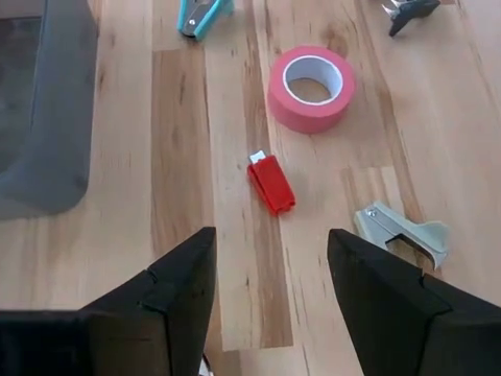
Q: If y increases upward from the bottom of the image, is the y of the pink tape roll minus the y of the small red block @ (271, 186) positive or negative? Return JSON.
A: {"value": "positive"}
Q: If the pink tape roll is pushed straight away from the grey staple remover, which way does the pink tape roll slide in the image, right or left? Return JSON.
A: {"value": "left"}
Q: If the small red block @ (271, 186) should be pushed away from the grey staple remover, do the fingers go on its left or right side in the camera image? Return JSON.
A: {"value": "right"}
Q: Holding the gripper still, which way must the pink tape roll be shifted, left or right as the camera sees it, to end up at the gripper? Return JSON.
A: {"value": "left"}
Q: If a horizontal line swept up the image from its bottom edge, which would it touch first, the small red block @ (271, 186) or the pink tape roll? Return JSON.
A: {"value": "the small red block"}
